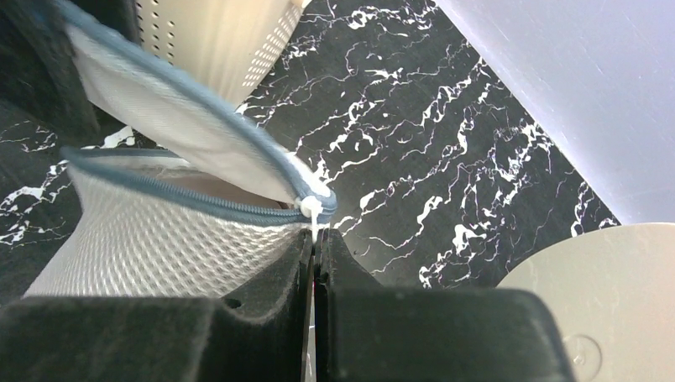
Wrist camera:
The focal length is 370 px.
Does the spot at pixel 250,35 sit beyond the 45 centimeters mark from the camera?
[A] No
[B] Yes
[A] No
Which is more close to camera, the spot at pixel 550,18 or the spot at pixel 466,368?
[A] the spot at pixel 466,368
[B] the spot at pixel 550,18
[A] the spot at pixel 466,368
need distance the spot at pixel 238,109 to the spot at pixel 466,368
[A] 24.5 centimeters
[B] 16.4 centimeters
[C] 36.6 centimeters
[D] 11.0 centimeters
[C] 36.6 centimeters
